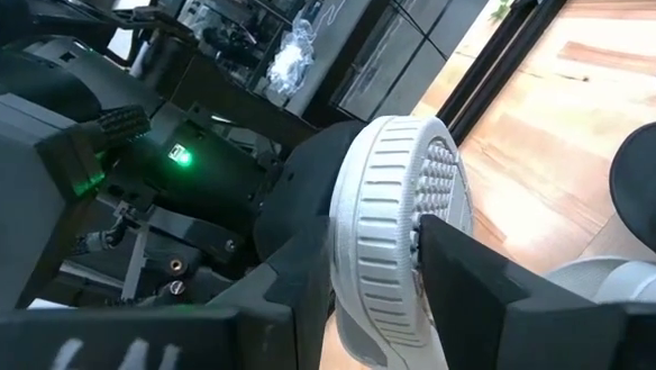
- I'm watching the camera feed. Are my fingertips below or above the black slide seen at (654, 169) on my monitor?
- Below
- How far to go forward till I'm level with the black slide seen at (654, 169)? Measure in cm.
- 12.6 cm
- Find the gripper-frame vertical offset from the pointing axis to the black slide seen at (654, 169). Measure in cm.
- 2.8 cm down
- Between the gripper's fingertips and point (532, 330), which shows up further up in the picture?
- The gripper's fingertips
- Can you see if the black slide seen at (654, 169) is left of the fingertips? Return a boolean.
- False
